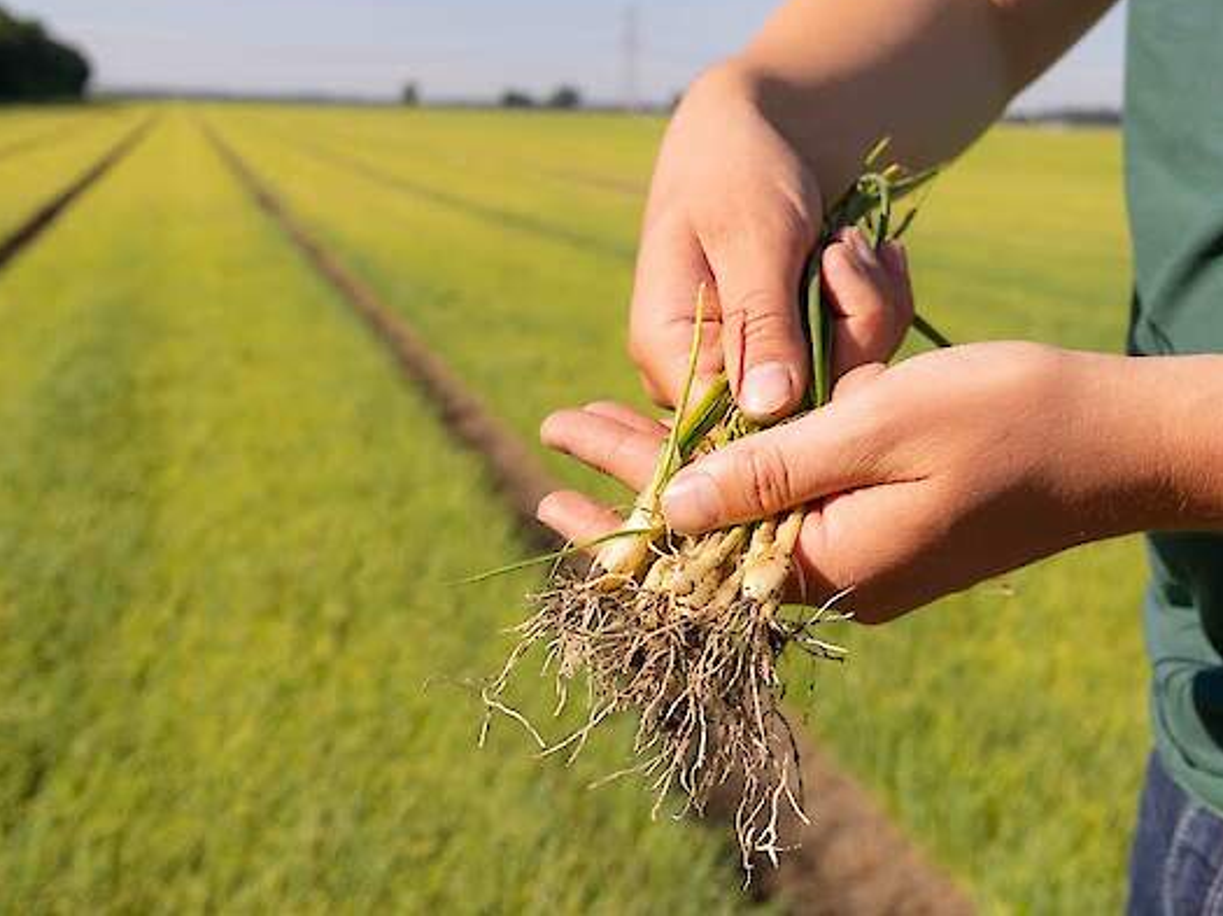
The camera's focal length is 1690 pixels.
1. Given the surface at <1044, 467> and the surface at <1219, 17>, return the one closer to the camera. Answer in JSON.
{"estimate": "surface at <1044, 467>"}
2. How far does the surface at <704, 663> sit from the bunch of onion plants at <700, 597>? Answer in cm. Roughly is fine. Answer in JSON.
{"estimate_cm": 2}
3. the depth at the bunch of onion plants at <700, 597>? Answer in cm. Roughly is fine. Answer in JSON.
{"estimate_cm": 49}
4. What distance is the surface at <704, 663> from the camera at? Answer in cm. Roughly is fine. Answer in JSON.
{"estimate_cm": 49}
5. What is the depth value of the surface at <760, 285>? Answer in cm. Roughly is fine. Answer in JSON.
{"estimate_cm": 47}
6. How long would a straight line from the surface at <1219, 17> to the surface at <760, 285> be? Answer in cm. Roughly is fine. Answer in JSON.
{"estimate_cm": 15}
